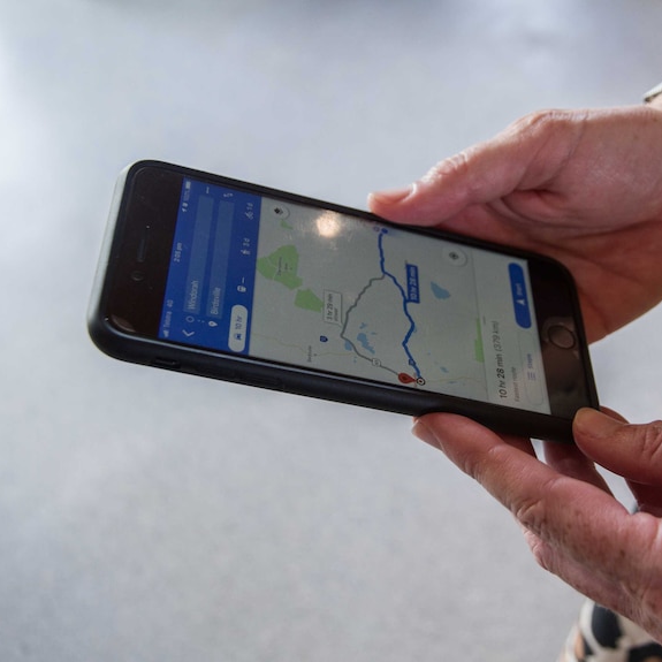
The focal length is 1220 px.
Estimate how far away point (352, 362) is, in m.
0.324
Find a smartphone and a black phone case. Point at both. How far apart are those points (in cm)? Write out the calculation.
Smartphone: pixel (337, 303), depth ≈ 33.5 cm
Black phone case: pixel (289, 372), depth ≈ 31.5 cm
Gap across the image ≈ 2.1 cm
Depth gap = 33.5 - 31.5 = 2.0 cm
Distance = √(gap across the image² + depth gap²) = √(2.1² + 2.0²) = 2.9 cm
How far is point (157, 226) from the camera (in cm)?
32.8
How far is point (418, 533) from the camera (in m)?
0.487
